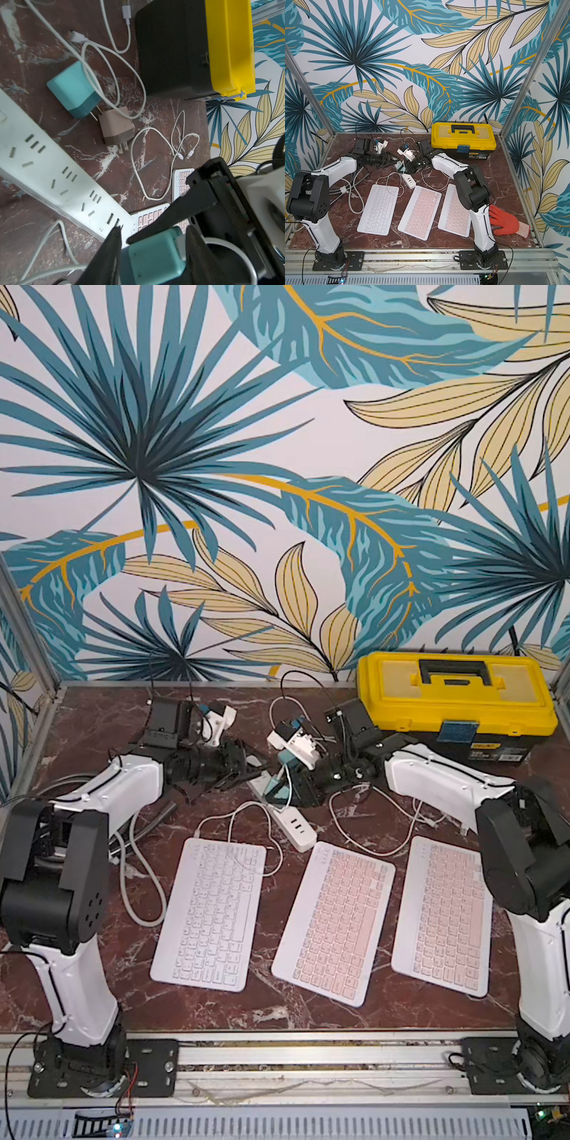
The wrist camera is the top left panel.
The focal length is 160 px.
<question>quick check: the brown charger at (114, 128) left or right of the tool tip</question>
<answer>Left, no doubt.</answer>
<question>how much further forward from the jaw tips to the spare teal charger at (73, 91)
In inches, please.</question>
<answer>4.3 inches along the approach axis.</answer>
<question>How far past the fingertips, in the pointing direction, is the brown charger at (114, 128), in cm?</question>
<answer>About 13.5 centimetres along the axis.</answer>
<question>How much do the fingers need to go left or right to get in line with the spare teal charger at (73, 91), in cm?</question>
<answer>It's 8.2 centimetres to the left.</answer>
